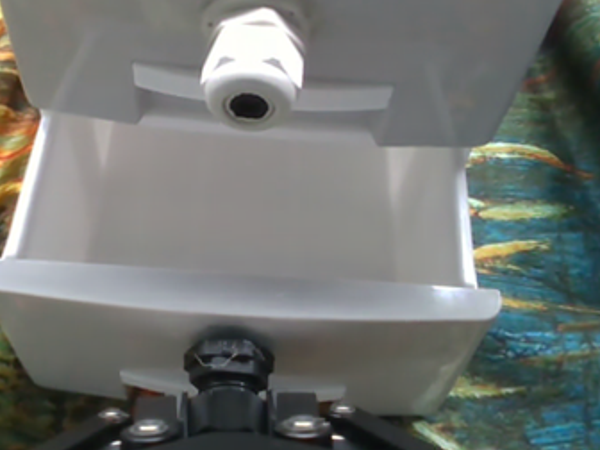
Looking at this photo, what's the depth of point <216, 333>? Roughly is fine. Point <216, 333> sits about 11 inches away.
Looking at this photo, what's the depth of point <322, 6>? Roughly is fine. Point <322, 6> sits about 9 inches away.
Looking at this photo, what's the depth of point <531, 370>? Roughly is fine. Point <531, 370> sits about 14 inches away.
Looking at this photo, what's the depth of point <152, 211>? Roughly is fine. Point <152, 211> sits about 14 inches away.
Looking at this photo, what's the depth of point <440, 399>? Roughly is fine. Point <440, 399> sits about 13 inches away.
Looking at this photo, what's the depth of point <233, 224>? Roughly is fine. Point <233, 224> sits about 14 inches away.
